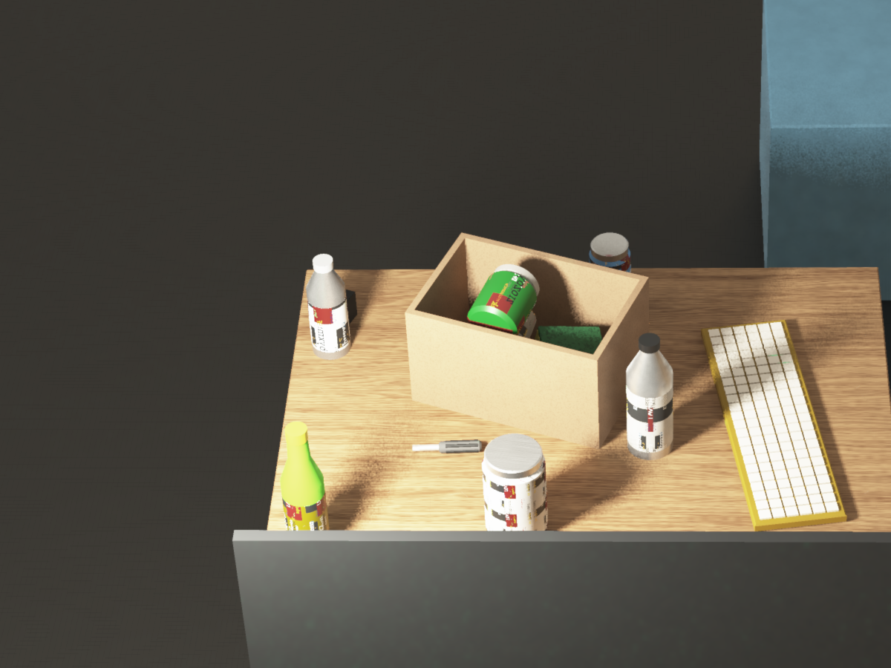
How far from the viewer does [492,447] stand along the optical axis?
3889mm

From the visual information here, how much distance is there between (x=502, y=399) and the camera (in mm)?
4107

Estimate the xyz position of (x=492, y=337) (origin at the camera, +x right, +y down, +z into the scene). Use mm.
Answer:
(68, 5, 4036)

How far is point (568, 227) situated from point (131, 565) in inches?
48.13

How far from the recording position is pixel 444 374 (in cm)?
412.6

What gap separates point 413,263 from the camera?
18.396 feet

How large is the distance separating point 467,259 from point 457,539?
0.640 meters

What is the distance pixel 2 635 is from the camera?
4.877m

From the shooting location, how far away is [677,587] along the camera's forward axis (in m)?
3.751

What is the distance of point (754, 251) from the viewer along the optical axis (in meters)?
5.577

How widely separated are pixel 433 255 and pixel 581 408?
63.36 inches

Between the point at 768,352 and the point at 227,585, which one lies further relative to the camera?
the point at 227,585

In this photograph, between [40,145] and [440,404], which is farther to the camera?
[40,145]

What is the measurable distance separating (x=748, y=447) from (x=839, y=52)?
4.974 ft

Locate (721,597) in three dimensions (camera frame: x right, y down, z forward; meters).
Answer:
(0.368, 0.351, 3.758)

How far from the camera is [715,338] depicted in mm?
4235

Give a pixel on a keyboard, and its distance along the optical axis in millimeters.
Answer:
(772, 426), 4079 millimeters

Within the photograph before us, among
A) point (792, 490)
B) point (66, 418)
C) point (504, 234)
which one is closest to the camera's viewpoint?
point (792, 490)
